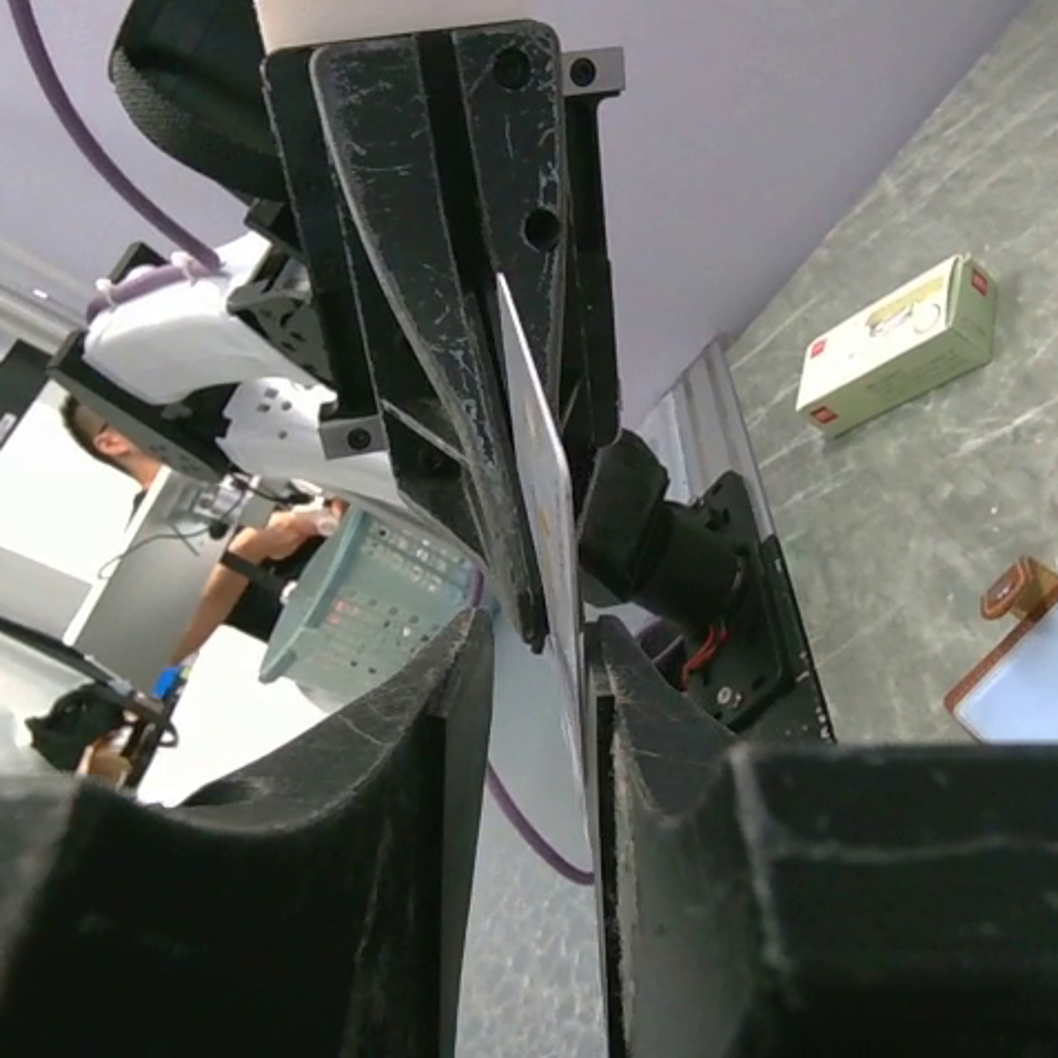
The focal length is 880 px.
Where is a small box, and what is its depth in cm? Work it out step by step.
Pixel: (926, 336)
Edges: (797, 412), (997, 292)
Size in pixels = √((997 - 797)² + (412 - 292)²) = 233 px
Actual size ≈ 12.2 cm
Depth = focal length × actual size / size in pixels = 880 × 12.2 / 233 = 46.1 cm
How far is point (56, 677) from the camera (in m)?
2.862
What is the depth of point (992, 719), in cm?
30.0
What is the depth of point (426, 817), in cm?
9.6
